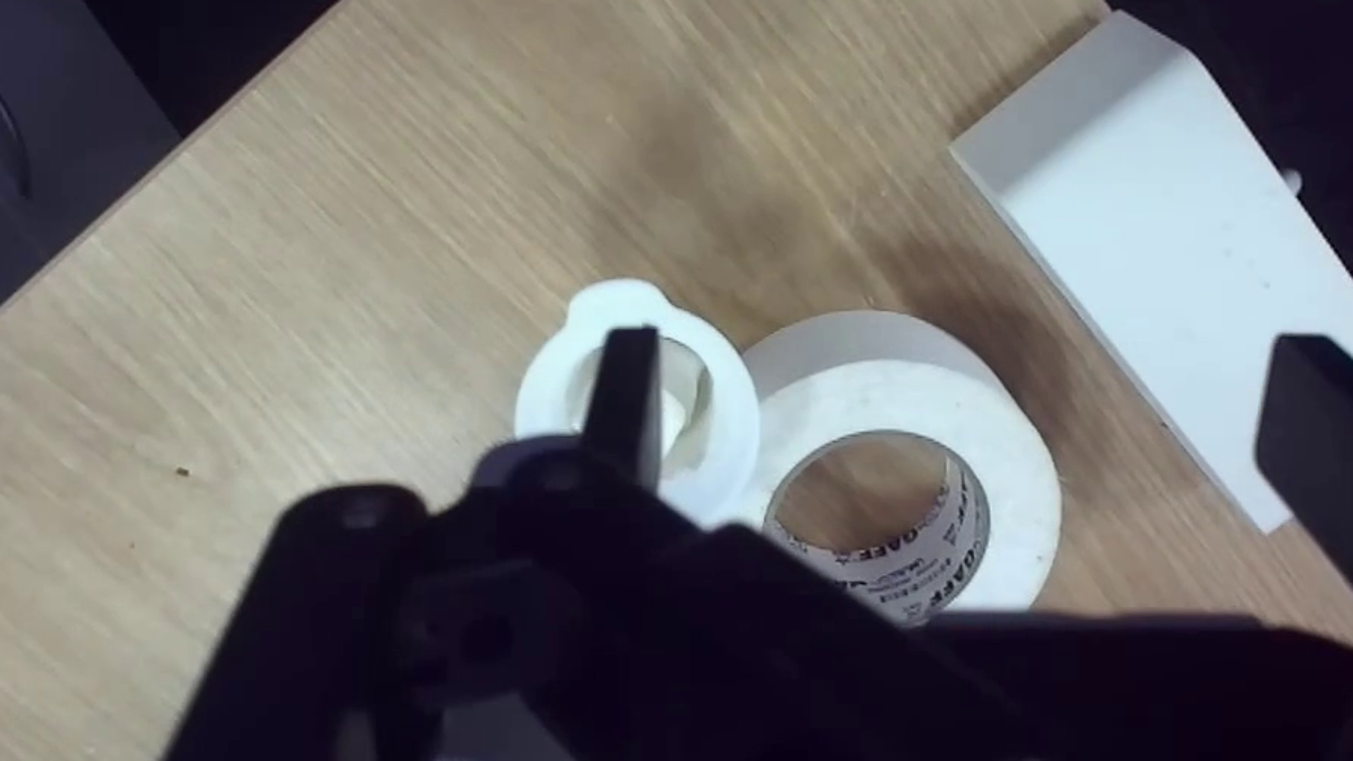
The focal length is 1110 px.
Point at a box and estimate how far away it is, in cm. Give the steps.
Pixel: (1154, 233)
Endpoints: (1106, 347), (1295, 196)
Size in pixels = √((1295 − 1106)² + (347 − 196)²) = 242 px
Actual size ≈ 7.6 cm
Depth = focal length × actual size ÷ size in pixels = 1110 × 7.6 ÷ 242 = 34.9 cm
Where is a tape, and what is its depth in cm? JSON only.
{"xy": [1023, 503], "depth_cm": 39.5}
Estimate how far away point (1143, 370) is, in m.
0.372
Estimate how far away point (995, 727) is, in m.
0.073
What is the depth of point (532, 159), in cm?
39.3
